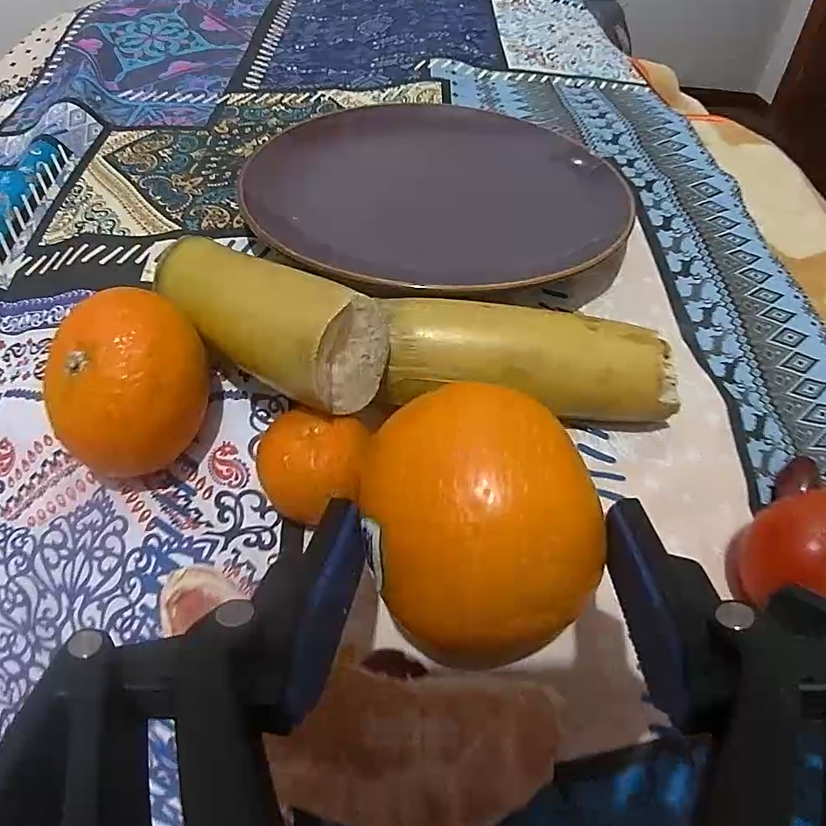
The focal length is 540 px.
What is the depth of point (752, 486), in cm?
18.8
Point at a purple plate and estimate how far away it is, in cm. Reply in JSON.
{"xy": [396, 197], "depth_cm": 25.5}
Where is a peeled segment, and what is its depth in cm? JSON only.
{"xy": [309, 335], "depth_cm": 13.8}
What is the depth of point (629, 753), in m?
0.118
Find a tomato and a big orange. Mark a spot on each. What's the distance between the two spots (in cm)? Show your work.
Tomato: pixel (815, 541), depth ≈ 13.5 cm
Big orange: pixel (479, 497), depth ≈ 9.9 cm
Gap across the image ≈ 10.4 cm
Depth gap = 13.5 − 9.9 = 3.6 cm
Straight-line distance = √(gap across the image² + depth gap²) = √(10.4² + 3.6²) = 11.0 cm
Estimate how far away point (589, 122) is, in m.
0.334
